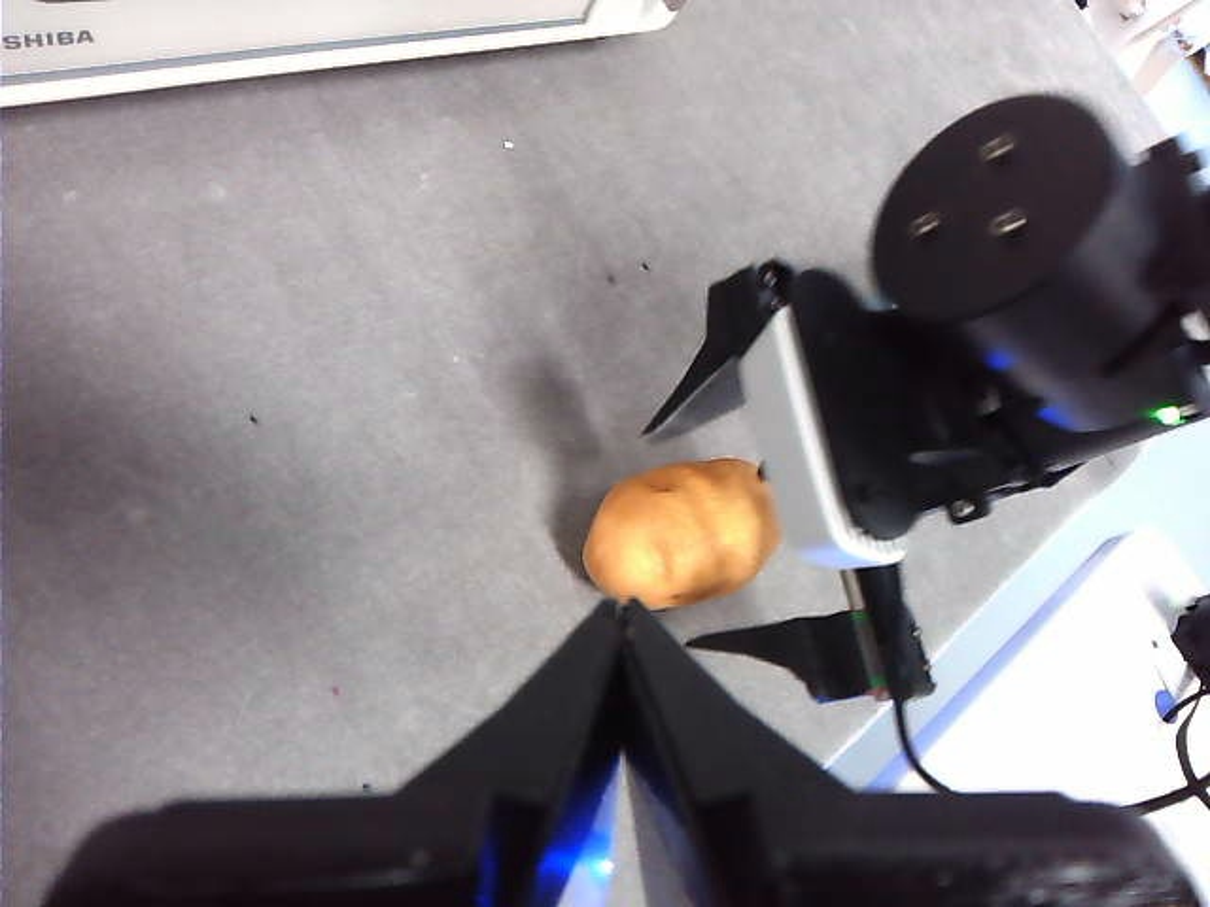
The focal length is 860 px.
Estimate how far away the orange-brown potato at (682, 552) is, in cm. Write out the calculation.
True size: about 5.9 cm
Edges: (663, 465), (693, 603)
Size in pixels = sqrt((693 - 663)^2 + (603 - 465)^2) = 141 px
Depth = focal length * true size / size in pixels = 860 * 5.9 / 141 = 36.0 cm
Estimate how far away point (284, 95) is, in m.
0.40
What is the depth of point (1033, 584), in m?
0.51
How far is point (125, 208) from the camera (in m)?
0.35
